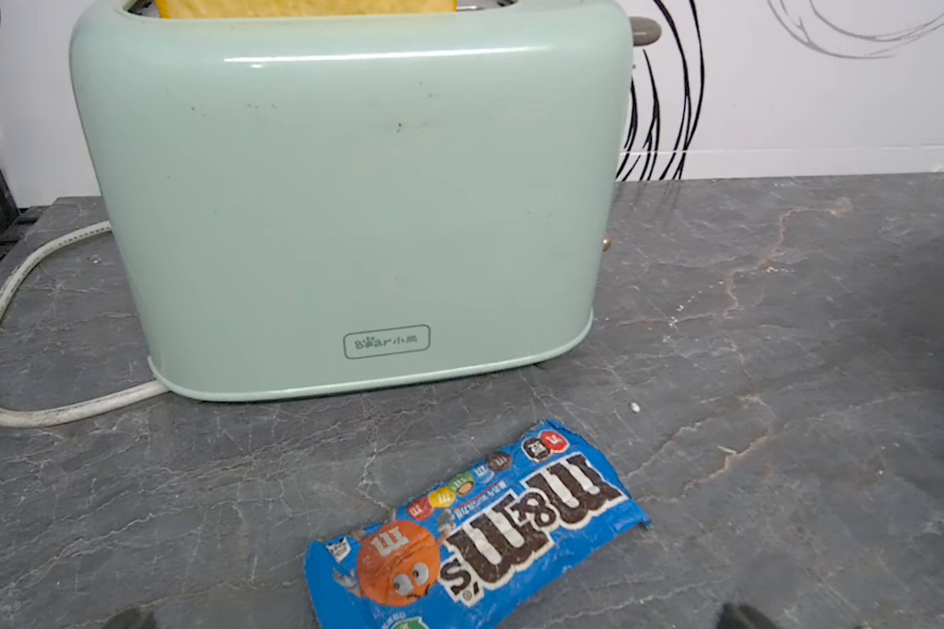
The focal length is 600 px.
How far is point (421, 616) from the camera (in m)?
0.200
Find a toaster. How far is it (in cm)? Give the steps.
Position in the image: (357, 177)
Opposite edges: (102, 193), (613, 173)
Size in the image = √((613 - 102)² + (193 - 173)²) = 511 px
True size ≈ 20.5 cm
Depth = focal length · true size / size in the image = 600 · 20.5 / 511 = 24.1 cm
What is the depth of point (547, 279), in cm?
27.0
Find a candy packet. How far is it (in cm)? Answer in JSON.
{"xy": [422, 578], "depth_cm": 21.0}
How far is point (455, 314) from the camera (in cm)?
26.6
